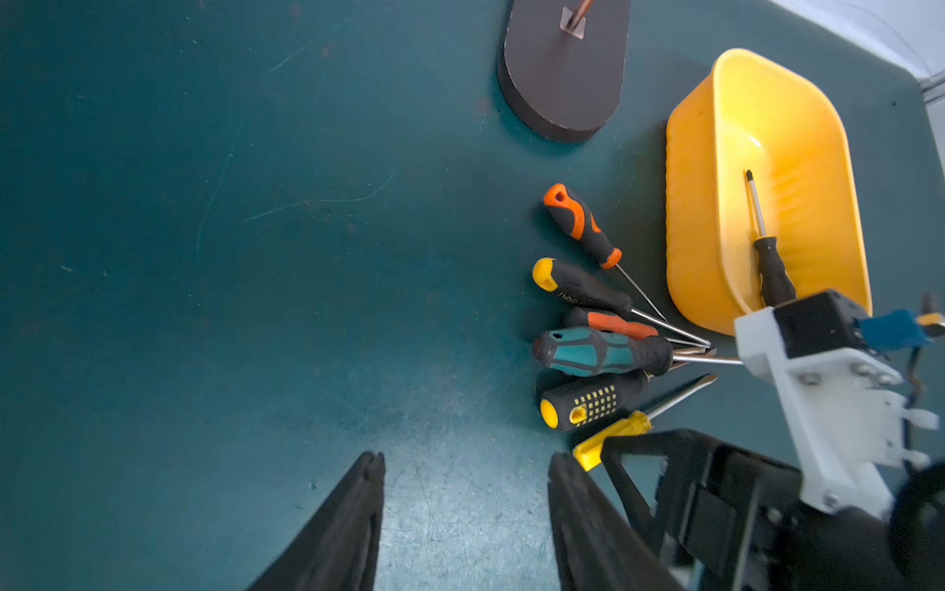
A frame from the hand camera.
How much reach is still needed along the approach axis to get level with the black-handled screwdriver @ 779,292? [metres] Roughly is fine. about 0.21 metres
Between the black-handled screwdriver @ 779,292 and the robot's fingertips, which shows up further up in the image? the black-handled screwdriver @ 779,292
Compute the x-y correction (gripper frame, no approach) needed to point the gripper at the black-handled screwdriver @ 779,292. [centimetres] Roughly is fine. 29 centimetres right; 5 centimetres down
